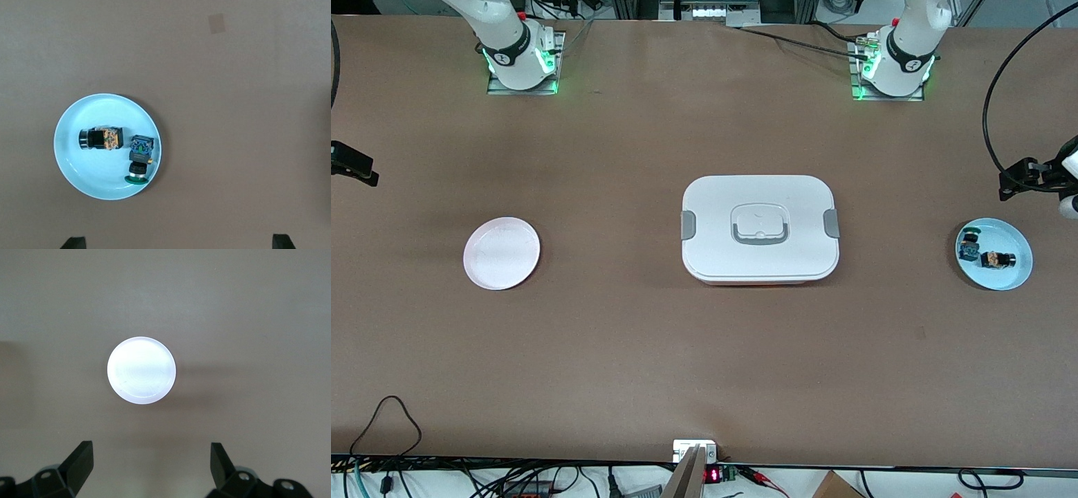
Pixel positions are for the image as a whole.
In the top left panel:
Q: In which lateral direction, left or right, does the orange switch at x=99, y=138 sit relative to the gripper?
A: left
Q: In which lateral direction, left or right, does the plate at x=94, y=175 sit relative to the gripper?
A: left
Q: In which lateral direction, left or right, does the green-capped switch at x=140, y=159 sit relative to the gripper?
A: left
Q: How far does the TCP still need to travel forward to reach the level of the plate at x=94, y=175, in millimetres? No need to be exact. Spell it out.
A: three hundred eighty-four millimetres
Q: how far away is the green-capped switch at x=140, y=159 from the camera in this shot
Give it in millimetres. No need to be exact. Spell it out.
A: five hundred twenty-two millimetres
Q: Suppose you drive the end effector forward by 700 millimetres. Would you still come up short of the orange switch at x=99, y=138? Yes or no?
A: no
